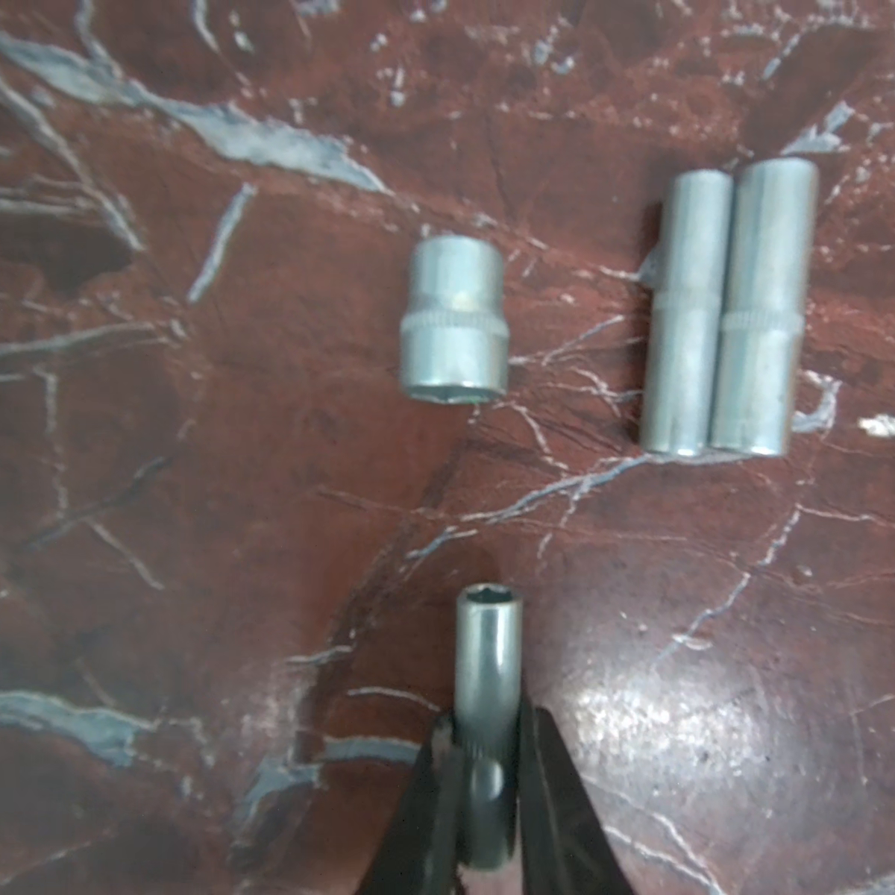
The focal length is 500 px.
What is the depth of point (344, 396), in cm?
9.2
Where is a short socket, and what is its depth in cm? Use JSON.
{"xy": [454, 324], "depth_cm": 7.7}
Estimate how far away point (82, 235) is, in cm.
8.6
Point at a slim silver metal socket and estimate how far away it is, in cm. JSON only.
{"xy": [488, 604], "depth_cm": 8.6}
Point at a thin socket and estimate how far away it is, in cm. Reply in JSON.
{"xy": [777, 194], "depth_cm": 8.6}
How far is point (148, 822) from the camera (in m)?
0.092
